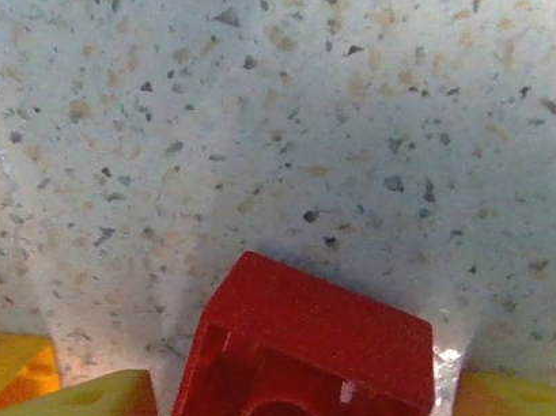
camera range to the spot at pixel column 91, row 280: 0.10 m
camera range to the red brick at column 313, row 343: 0.08 m
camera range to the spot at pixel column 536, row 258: 0.08 m
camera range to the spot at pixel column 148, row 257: 0.10 m
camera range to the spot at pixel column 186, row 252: 0.09 m
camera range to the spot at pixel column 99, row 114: 0.09 m
